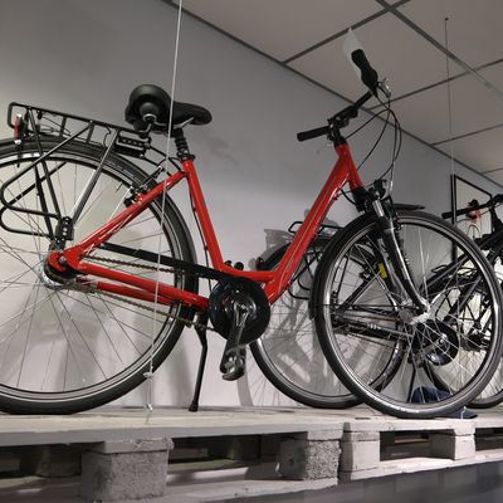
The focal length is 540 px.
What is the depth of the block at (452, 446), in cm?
190.5
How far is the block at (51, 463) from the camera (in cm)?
134.5
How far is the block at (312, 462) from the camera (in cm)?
144.2
